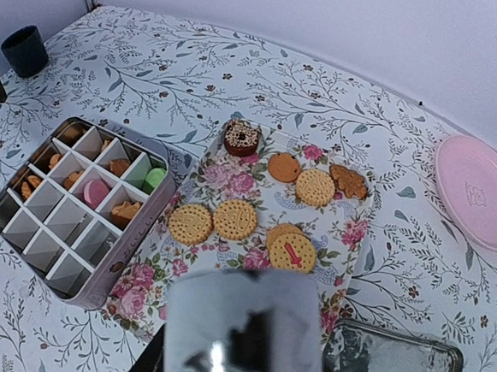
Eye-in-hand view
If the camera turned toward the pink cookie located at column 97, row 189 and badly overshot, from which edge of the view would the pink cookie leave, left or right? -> right
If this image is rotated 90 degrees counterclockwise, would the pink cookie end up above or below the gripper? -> below
